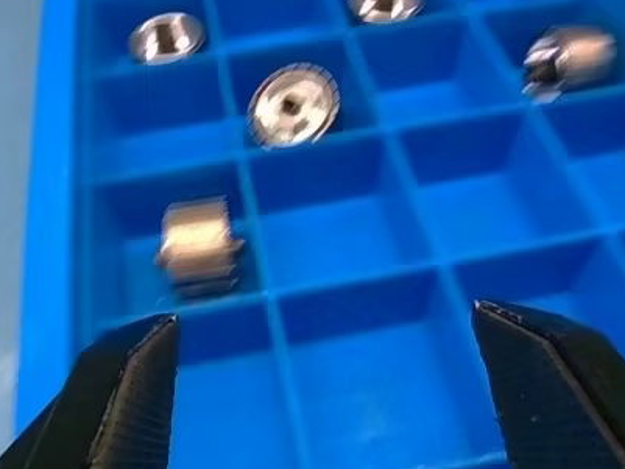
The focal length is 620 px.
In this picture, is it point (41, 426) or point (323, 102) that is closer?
point (41, 426)

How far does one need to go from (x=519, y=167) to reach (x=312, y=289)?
0.10 meters

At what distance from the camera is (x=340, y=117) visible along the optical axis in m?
0.25

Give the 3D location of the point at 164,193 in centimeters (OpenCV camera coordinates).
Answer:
(-5.2, -1.4, 21.0)

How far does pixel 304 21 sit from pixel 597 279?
0.575 ft

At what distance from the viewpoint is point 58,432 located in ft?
0.22

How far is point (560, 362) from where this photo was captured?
7.9 centimetres

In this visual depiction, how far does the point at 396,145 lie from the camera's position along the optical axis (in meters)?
0.21

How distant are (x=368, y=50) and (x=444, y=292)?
117mm

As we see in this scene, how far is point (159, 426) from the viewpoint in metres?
0.09

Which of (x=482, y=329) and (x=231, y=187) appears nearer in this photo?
(x=482, y=329)

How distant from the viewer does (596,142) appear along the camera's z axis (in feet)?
0.77

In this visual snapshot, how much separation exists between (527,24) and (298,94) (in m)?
0.10

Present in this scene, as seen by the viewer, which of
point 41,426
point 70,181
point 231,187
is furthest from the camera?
point 231,187

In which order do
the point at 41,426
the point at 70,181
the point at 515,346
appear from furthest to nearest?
the point at 70,181
the point at 515,346
the point at 41,426

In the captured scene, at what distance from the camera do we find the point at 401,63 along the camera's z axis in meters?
0.26

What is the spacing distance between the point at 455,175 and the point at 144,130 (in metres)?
0.13

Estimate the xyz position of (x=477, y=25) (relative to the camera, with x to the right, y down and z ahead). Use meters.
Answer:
(0.064, -0.082, 0.246)

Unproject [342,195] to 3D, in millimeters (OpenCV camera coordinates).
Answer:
(11, -14, 231)

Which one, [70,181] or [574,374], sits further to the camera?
[70,181]

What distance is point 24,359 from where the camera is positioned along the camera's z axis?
0.14 meters

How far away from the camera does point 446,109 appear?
26.0cm

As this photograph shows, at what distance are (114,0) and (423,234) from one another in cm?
16.7
